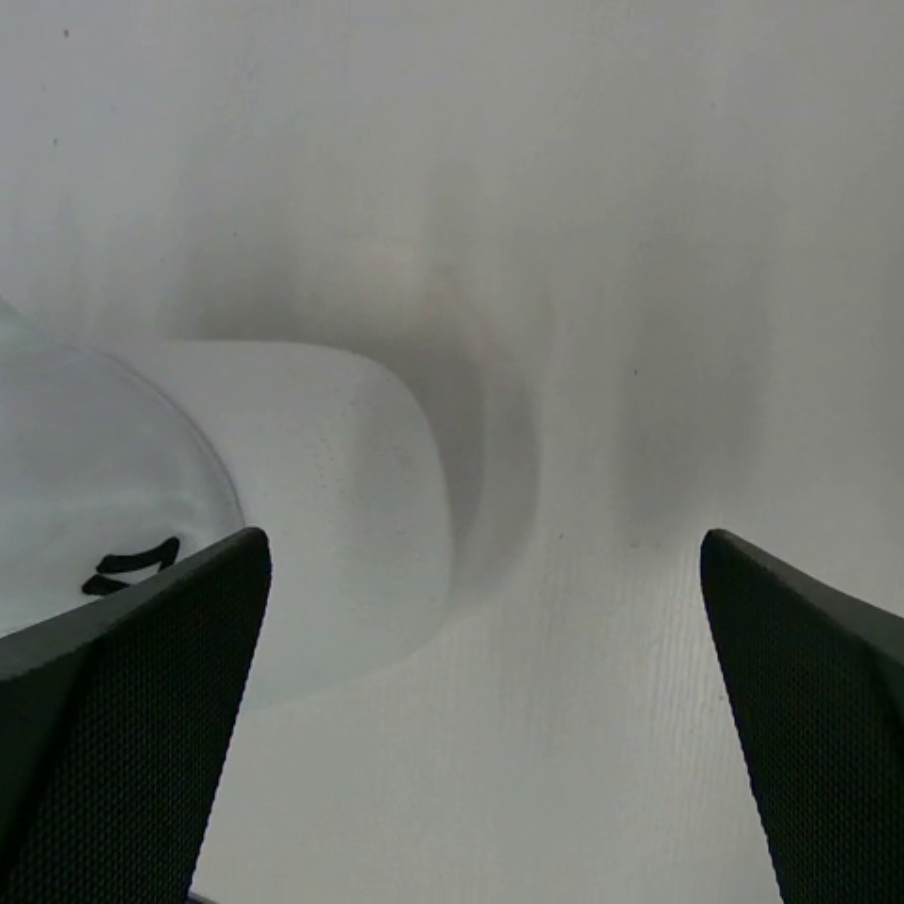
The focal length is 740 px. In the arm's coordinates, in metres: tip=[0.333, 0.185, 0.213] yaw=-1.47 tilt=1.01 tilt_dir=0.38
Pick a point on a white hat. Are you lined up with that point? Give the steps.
White hat: at (46, 479)
Going straight down, the gripper lands at: (669, 511)
Gap right in the image: about -0.156 m
Gap up in the image: about 0.014 m
Image right, in the arm's axes = (cos(yaw), sin(yaw)) = (cos(-1.47), sin(-1.47)) = (0.101, -0.995)
Image up, in the arm's axes = (-sin(yaw), cos(yaw)) = (0.995, 0.101)
Move = gap right * image right + gap up * image up = -0.156 * (0.101, -0.995) + 0.014 * (0.995, 0.101) = (-0.002, 0.157) m
Goal = tip + move = (0.333, 0.185) + (-0.002, 0.157) = (0.331, 0.342) m
Length of the move = sqrt((-0.002)^2 + 0.157^2) = 0.157 m
Lined up (within 0.02 m)? 0.157 >= 0.02, so no
